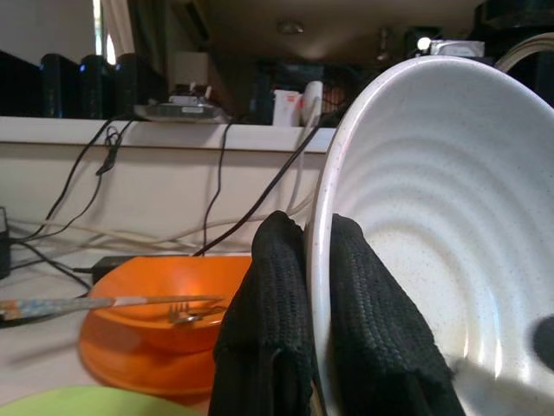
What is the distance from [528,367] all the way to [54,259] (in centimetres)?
60.5

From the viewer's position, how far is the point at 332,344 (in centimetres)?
6.3

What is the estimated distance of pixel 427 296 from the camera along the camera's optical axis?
0.150m

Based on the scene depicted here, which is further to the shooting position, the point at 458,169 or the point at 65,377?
the point at 65,377

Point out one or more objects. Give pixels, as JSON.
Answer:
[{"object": "fork", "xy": [185, 315]}, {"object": "orange bowl", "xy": [165, 321]}]

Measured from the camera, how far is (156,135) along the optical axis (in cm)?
52.9

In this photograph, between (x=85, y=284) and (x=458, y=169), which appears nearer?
(x=458, y=169)

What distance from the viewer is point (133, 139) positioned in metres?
0.531

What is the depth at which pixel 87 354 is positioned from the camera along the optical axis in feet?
1.053

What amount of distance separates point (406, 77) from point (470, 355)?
0.393 feet

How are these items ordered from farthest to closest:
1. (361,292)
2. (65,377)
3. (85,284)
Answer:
(85,284)
(65,377)
(361,292)

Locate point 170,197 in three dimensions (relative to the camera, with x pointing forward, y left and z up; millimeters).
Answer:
(560, 169, 16)

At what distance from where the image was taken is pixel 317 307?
6.4 cm

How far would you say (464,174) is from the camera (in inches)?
6.07

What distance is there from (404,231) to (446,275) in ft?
0.096

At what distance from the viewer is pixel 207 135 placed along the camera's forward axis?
1.729 ft

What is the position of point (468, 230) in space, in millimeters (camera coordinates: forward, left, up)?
(159, -87, -11)
